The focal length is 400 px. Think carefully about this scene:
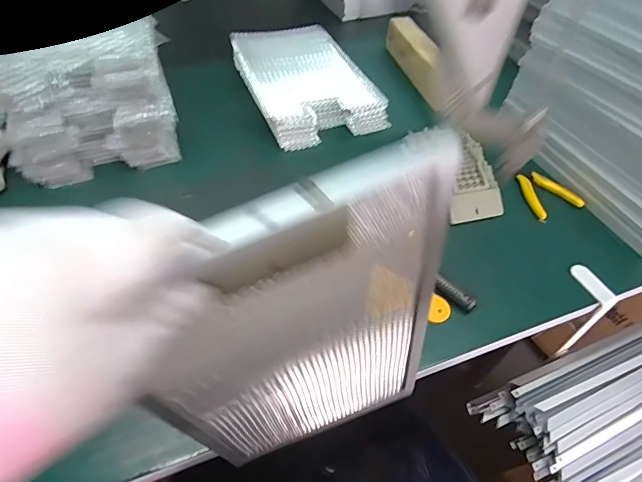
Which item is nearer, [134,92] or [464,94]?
[464,94]

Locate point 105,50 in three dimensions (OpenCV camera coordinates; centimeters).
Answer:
(-28.8, -25.5, 53.5)

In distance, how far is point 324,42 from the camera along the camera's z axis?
2.797 ft

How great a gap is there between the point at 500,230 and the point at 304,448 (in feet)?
1.324

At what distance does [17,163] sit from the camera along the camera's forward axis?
598mm

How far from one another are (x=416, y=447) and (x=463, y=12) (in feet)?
1.538

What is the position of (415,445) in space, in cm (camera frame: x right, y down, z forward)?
(11.5, 25.0, 49.0)

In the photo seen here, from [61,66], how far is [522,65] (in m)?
0.684

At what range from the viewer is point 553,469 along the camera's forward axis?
1.710 feet

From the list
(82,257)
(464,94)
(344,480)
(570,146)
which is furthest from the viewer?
(570,146)

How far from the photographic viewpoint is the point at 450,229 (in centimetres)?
59.3

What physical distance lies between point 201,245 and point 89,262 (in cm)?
4.5

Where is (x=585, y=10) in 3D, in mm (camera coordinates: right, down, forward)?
(364, -317, 552)

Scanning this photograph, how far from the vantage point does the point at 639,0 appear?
49.3cm

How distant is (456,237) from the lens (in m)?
0.589

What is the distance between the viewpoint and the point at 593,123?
58.0 centimetres

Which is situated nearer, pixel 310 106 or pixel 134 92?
pixel 134 92

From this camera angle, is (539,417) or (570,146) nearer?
(539,417)

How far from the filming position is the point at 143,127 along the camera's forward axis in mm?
604

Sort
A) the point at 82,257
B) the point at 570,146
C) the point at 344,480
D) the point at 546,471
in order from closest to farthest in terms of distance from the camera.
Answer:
1. the point at 82,257
2. the point at 344,480
3. the point at 546,471
4. the point at 570,146

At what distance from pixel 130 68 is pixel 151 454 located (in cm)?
46.8

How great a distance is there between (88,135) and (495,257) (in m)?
0.627

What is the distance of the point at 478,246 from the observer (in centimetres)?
58.4
